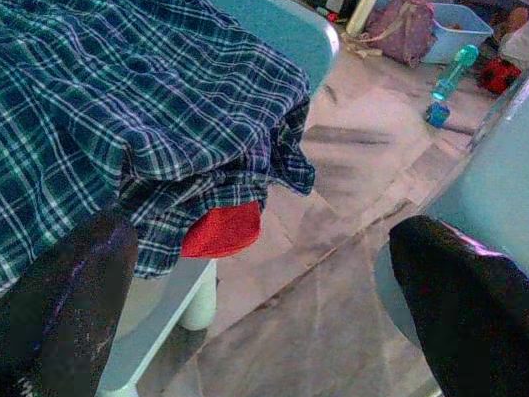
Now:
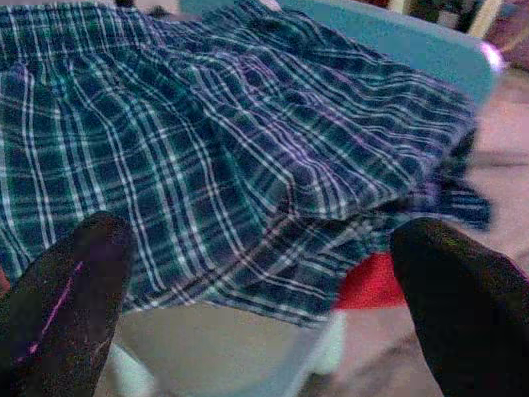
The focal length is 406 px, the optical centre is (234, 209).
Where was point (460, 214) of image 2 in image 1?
[277, 169]
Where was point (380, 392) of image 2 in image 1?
[248, 343]
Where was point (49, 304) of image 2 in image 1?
on the gripper
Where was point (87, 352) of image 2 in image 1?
on the gripper
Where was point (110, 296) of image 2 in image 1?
on the gripper
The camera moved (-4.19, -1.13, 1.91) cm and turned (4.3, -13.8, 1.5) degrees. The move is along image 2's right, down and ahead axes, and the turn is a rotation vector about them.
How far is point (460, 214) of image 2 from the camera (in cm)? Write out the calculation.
Same point in image 1: (277, 169)
Lens distortion: small
Corrected for the turn = (277, 169) rotated by (-4.3, 13.8, -1.5) degrees = (379, 196)
Parallax in x = 379 - 460 = -81 px
Pixels from centre = 379 - 234 = 145 px
Depth = (focal length * move right - pixels from centre * move ahead) / parallax = (406 * (-4.19) - 145 * 1.91) / (-81) = (-1701.14 - 276.95) / (-81) = -1978.09 / (-81) = 24.4 cm
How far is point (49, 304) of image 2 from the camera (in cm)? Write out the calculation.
Same point in image 1: it moves with the camera, so can't triangulate
Depth ~ 6.4 cm
